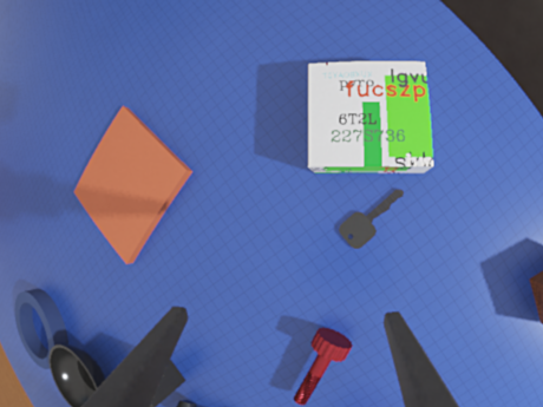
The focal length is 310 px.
Q1. I need to know whether the tile located at [130, 183] is less than 30 centimeters from the hand's fingertips.
A. Yes B. No
A1. A. Yes

Q2. The key — depth?
A. 14 centimeters B. 23 centimeters
A2. B. 23 centimeters

Q3. What forward advance puts the fingertips level with the bowl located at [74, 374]?
A. 10 centimeters B. 5 centimeters
A3. A. 10 centimeters

Q4. Is the bolt located at [327, 349] still farther away than 9.1 centimeters along the line the tool tip is pointing?
A. Yes B. No
A4. B. No

Q5. I'm the arm. In my wrist camera, how far is the bolt located at [327, 349] above or below where I'm pointing?
A. 8 centimeters down B. 8 centimeters up
A5. A. 8 centimeters down

Q6. left or right for the key
A. left B. right
A6. B. right

Q7. To center the box located at [368, 118] on the gripper's axis, what sideways and vertical motion is required?
A. 5 centimeters left; 7 centimeters up B. 5 centimeters left; 7 centimeters down C. 5 centimeters right; 7 centimeters up D. 5 centimeters right; 7 centimeters down
A7. C. 5 centimeters right; 7 centimeters up

